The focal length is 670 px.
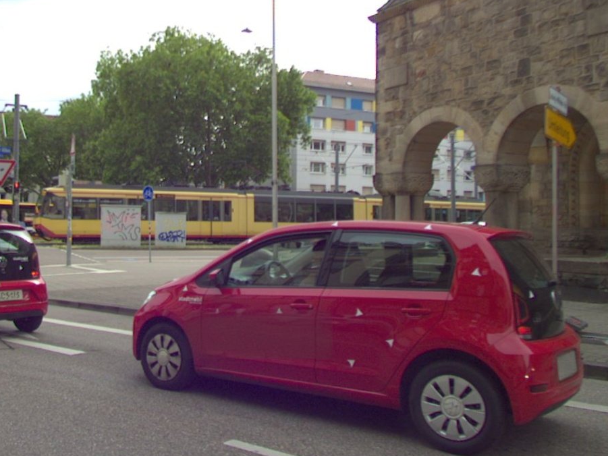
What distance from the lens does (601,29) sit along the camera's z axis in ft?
45.1

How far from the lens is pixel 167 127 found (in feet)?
204

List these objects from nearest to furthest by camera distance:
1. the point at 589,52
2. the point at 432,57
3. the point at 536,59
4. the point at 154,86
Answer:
1. the point at 589,52
2. the point at 536,59
3. the point at 432,57
4. the point at 154,86

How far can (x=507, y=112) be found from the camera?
50.6 ft

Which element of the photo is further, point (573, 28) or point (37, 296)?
point (573, 28)

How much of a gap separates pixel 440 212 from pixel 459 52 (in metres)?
12.4

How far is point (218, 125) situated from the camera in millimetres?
72511

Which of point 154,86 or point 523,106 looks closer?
point 523,106

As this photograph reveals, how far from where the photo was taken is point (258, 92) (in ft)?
210

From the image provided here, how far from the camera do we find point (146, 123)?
6024cm

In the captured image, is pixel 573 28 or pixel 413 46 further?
pixel 413 46

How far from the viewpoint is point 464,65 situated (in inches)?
639

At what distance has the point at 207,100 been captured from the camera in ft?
196

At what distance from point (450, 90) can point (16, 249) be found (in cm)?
1163

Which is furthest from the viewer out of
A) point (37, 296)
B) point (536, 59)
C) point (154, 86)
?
point (154, 86)

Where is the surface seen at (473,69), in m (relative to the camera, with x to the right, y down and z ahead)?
(3.66, -3.48, 16.11)

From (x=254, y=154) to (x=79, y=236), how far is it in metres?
26.9

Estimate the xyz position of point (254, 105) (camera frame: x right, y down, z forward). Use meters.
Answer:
(-4.93, -11.44, 64.78)

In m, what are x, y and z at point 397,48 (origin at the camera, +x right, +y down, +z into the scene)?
(2.28, -4.49, 18.01)

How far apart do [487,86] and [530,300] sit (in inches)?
473

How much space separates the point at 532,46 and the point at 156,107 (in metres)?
57.7

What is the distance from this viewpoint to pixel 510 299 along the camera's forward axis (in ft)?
14.7

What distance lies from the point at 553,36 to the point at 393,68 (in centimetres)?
436
